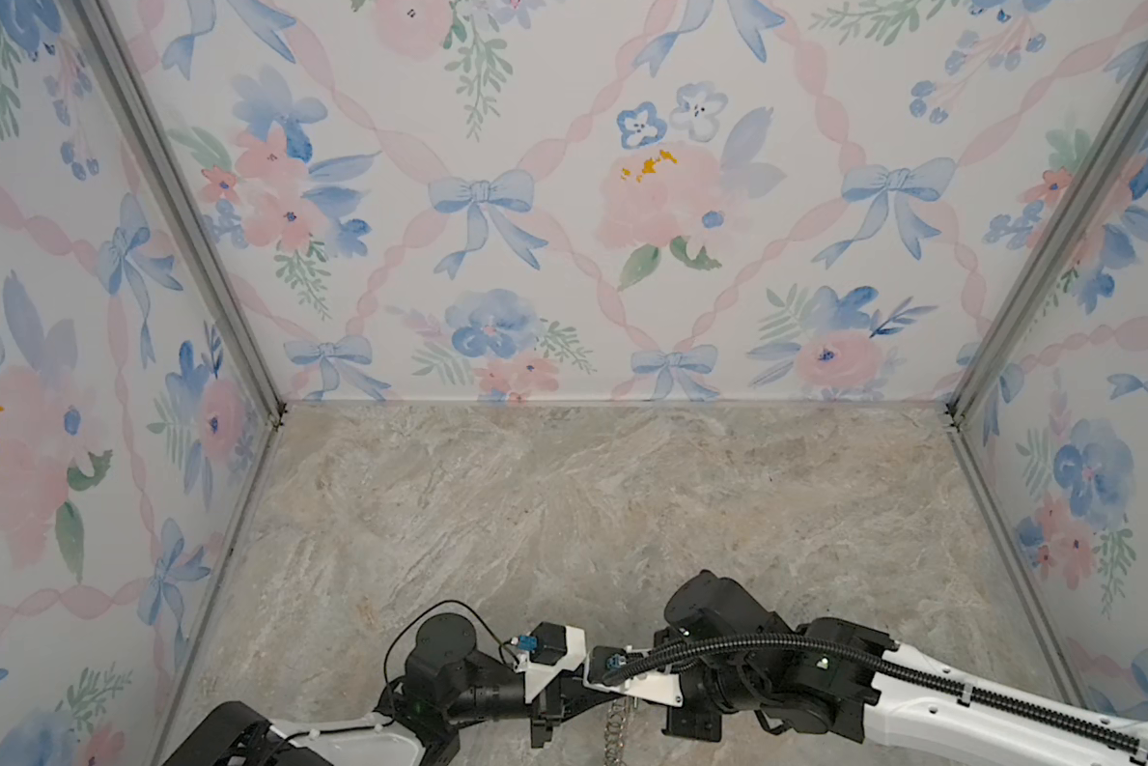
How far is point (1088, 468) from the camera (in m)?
0.97
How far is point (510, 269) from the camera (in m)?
1.07
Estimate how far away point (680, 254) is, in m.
1.05
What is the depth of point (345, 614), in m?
0.98
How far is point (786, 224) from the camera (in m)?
1.01
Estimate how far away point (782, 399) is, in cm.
126.2
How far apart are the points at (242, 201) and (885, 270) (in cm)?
92.2
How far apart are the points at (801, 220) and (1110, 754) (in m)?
0.78
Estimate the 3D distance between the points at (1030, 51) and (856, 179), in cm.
22.0
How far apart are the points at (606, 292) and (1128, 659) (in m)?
0.84
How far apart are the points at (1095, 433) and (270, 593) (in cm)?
114.0
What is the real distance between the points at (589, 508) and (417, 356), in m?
0.39
